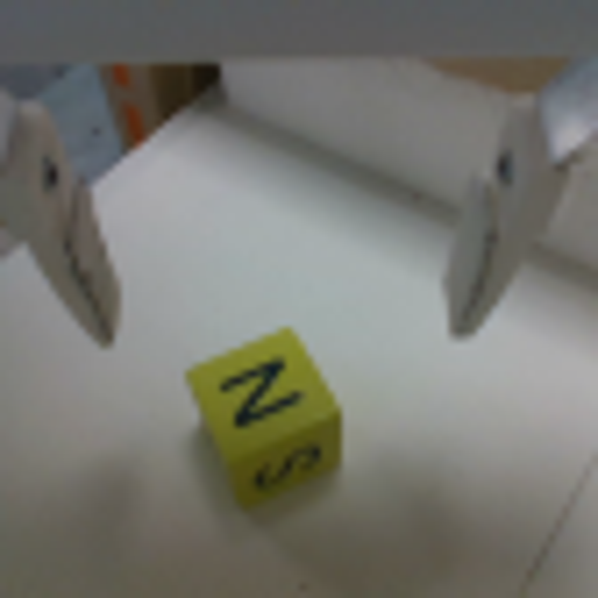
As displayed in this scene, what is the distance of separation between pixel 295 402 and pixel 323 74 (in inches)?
5.27

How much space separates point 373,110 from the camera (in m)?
0.275

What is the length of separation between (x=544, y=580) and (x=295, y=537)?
0.231 feet

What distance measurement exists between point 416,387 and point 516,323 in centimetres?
4.3

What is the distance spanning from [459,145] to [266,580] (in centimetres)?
15.7

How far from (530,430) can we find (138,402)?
0.126 m

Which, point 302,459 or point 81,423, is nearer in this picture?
point 302,459

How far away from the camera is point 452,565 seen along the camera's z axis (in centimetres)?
21.3

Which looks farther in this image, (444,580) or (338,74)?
(338,74)

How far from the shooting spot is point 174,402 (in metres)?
0.246

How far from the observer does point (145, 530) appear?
223 mm

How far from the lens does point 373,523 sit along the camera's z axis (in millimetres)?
221

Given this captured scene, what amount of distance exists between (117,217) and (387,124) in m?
0.110

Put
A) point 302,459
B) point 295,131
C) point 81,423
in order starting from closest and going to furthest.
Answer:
point 302,459 → point 81,423 → point 295,131

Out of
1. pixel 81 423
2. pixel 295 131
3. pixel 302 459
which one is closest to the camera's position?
pixel 302 459

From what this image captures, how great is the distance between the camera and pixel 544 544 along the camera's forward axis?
21.5 cm

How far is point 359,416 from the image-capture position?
24.1 cm

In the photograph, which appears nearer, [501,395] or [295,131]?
[501,395]

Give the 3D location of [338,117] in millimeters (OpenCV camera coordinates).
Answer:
(12, -71, 290)

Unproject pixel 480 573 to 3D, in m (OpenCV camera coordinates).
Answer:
(0.049, 0.077, 0.212)

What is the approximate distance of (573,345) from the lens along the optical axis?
25.1 cm

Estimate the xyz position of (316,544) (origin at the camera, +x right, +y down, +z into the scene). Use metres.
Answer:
(0.003, 0.071, 0.218)

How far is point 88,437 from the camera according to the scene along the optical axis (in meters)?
0.241
